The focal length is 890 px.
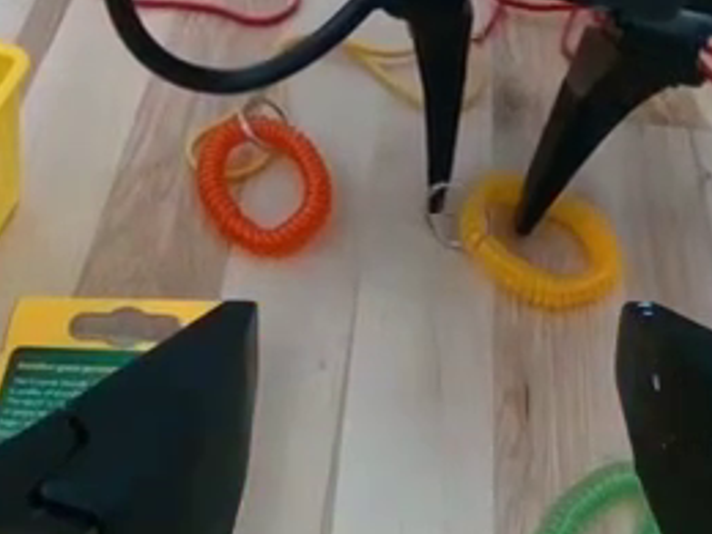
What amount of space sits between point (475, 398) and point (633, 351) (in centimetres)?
17.2

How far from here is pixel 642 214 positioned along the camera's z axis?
31.3 cm

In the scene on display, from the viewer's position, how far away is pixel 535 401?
27.1 cm

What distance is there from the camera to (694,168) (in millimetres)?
327

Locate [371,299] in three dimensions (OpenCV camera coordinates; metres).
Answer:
(0.005, 0.010, 0.289)

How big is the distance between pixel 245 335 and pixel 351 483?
16.7cm

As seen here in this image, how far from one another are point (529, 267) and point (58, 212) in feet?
0.523

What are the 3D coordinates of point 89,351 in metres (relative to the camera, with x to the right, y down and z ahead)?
(-0.077, 0.024, 0.260)

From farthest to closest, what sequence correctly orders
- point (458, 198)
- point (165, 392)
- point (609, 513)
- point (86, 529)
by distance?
point (458, 198) → point (609, 513) → point (165, 392) → point (86, 529)

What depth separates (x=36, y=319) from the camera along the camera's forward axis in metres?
0.265

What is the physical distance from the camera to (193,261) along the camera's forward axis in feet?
0.964

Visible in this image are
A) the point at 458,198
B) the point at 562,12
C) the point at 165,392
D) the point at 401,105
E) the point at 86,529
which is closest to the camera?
the point at 86,529

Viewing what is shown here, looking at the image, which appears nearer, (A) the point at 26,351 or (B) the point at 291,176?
(A) the point at 26,351

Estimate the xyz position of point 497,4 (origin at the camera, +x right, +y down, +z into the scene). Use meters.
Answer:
(0.061, -0.114, 0.377)

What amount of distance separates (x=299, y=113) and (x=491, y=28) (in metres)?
0.095

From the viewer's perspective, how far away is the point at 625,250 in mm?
304

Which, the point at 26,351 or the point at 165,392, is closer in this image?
the point at 165,392

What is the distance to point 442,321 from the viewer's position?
0.936ft

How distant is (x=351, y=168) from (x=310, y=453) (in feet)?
0.355

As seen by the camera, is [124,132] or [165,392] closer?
[165,392]

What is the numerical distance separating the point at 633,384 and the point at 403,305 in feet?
0.614

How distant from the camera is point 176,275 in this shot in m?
0.290

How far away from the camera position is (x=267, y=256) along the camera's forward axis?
0.970ft
